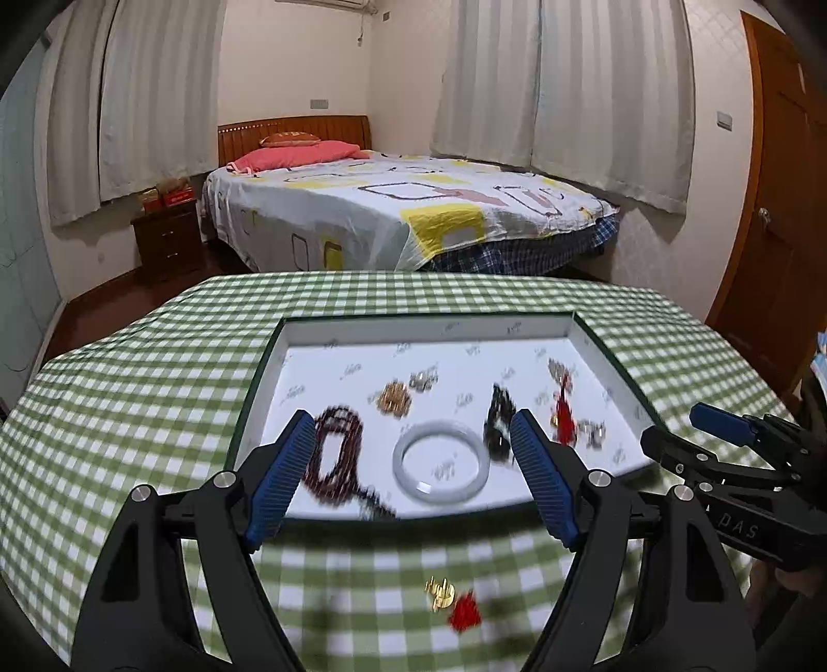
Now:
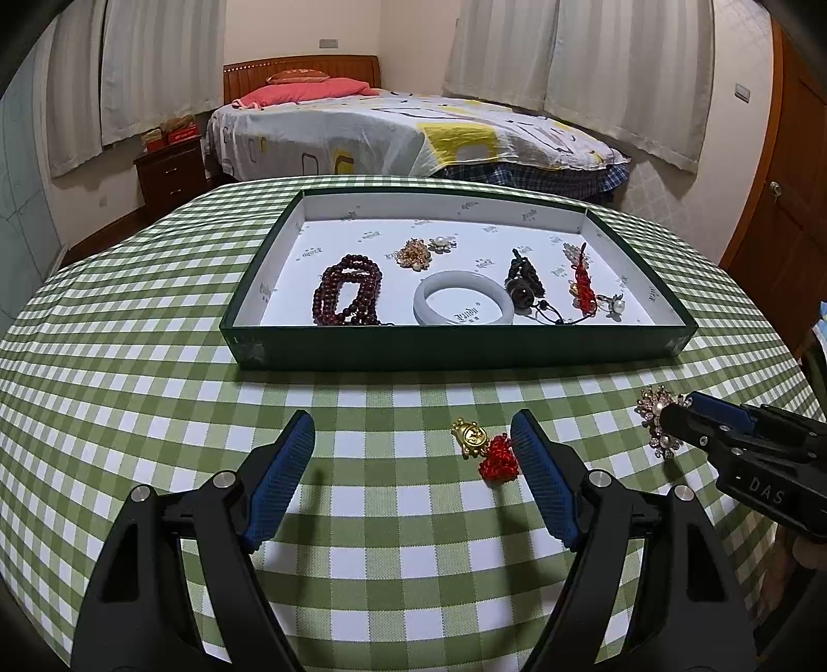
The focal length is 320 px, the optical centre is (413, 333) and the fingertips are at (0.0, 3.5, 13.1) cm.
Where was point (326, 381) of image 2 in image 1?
[316, 545]
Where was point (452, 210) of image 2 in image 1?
[435, 332]
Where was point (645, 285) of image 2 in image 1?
[630, 400]
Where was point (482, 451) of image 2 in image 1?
[450, 607]
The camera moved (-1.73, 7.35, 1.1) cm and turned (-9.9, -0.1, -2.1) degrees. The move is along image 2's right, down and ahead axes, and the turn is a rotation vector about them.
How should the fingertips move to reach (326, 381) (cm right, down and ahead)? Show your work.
Same point in image 1: (316, 545)
Lens distortion: too large to triangulate
Depth by eye ≈ 17.1 cm
Right of the camera ≈ -4.8 cm
Down from the camera ≈ 2.6 cm
Offset = (right, down, depth) − fingertips = (-4.8, 2.6, 17.1) − (0.0, 3.5, 13.1) = (-4.8, -0.9, 4.0) cm
Between the fingers? no
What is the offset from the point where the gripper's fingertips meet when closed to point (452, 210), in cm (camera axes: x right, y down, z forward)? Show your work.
Same point in image 1: (435, 332)
Lens distortion: too large to triangulate
Depth by eye ≈ 32.4 cm
Right of the camera ≈ 4.2 cm
Down from the camera ≈ -13.2 cm
Offset = (right, down, depth) − fingertips = (4.2, -13.2, 32.4) − (0.0, 3.5, 13.1) = (4.2, -16.7, 19.3) cm
Between the fingers? no
